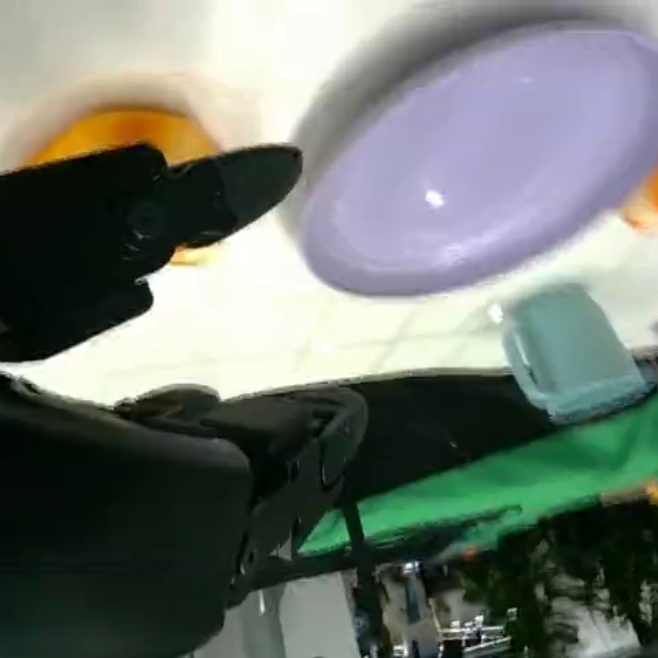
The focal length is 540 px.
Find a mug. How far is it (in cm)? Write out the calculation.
Pixel: (573, 369)
Edges: (522, 389), (610, 326)
Size in the image = √((610 − 522)² + (389 − 326)²) = 108 px
True size ≈ 8.7 cm
Distance = focal length × true size ÷ size in the image = 540 × 8.7 ÷ 108 = 43.5 cm
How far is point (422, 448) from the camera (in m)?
0.947
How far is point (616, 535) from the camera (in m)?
4.117
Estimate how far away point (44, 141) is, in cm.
23.2
